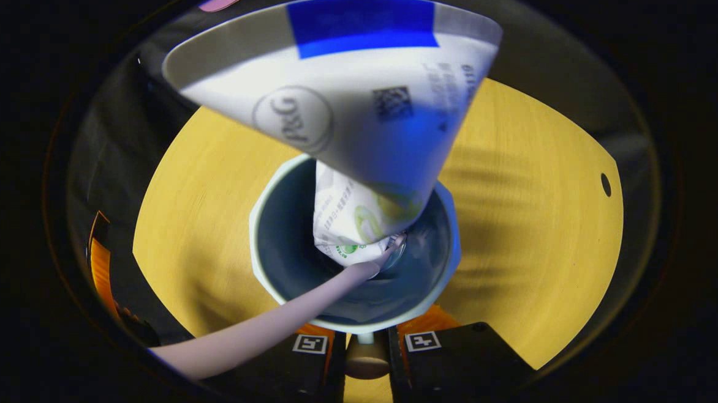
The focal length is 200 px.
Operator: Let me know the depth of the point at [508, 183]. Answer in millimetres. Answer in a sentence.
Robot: Looking through the camera, the point at [508, 183] is about 198 millimeters away.
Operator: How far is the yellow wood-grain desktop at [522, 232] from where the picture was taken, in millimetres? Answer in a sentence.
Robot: The distance between the lens and the yellow wood-grain desktop at [522, 232] is 176 millimeters.
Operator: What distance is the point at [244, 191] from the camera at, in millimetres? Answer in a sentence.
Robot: The range from the camera to the point at [244, 191] is 244 millimeters.
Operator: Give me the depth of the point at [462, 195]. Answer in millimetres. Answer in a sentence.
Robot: The z-distance from the camera to the point at [462, 195] is 204 millimeters.
